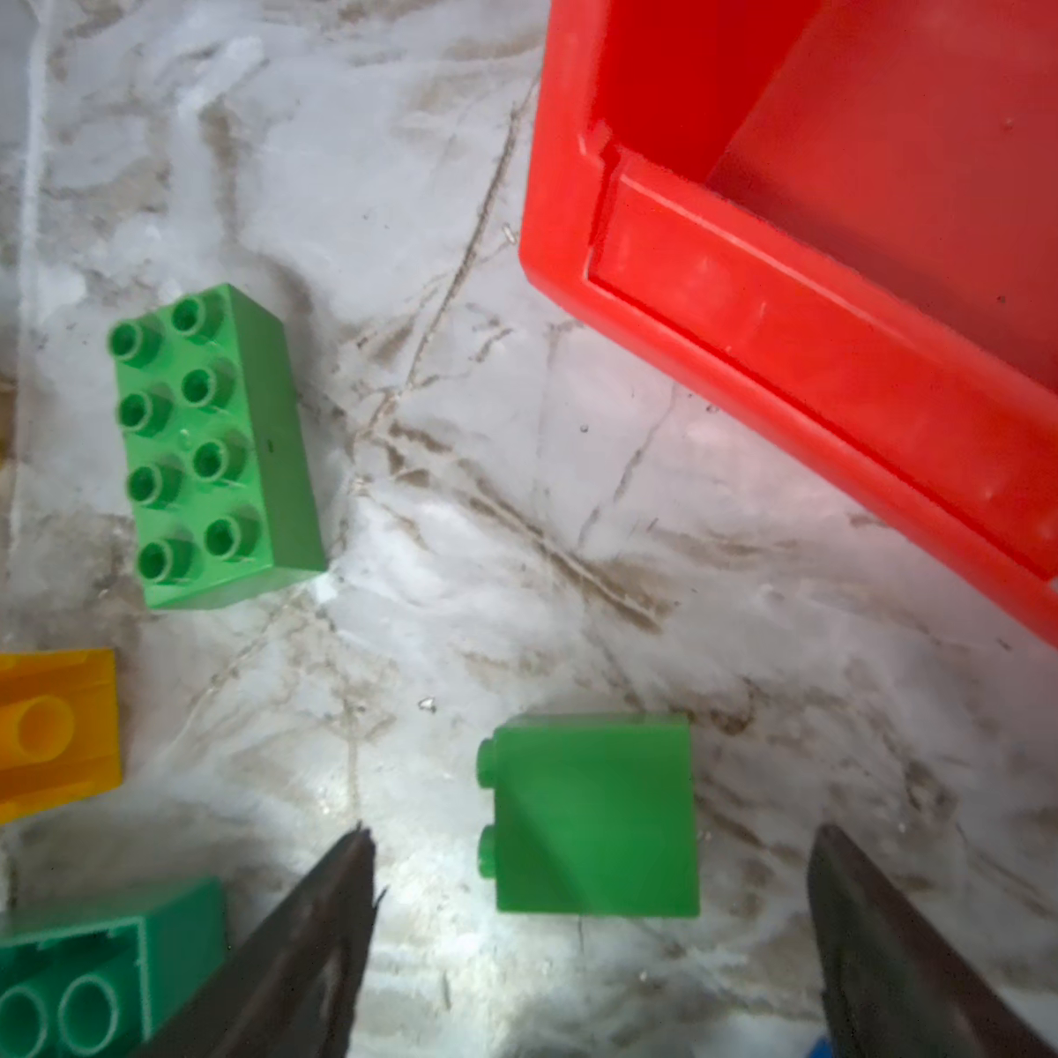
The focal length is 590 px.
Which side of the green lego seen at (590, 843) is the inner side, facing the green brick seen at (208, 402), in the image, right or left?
left

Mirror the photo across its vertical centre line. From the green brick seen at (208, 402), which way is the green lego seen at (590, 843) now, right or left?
left

